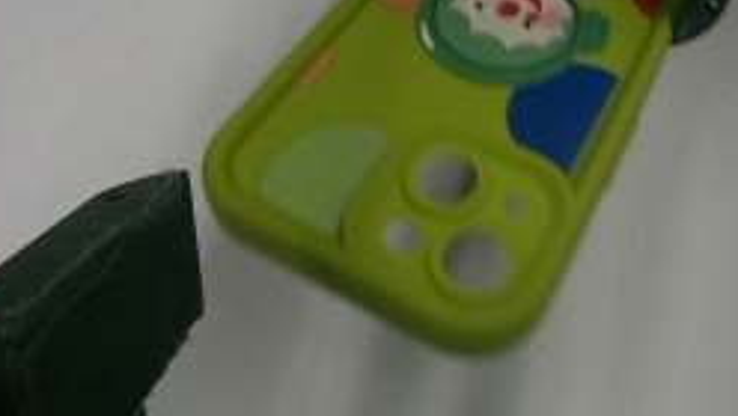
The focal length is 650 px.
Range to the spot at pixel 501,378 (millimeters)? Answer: About 190 mm.
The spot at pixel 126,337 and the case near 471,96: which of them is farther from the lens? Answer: The case near 471,96.
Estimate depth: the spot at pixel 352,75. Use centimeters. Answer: About 14.6 cm.
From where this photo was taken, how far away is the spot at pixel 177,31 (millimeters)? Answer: About 259 mm.
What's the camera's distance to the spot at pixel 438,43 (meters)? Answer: About 0.148 m.
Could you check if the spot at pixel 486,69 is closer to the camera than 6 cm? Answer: No.
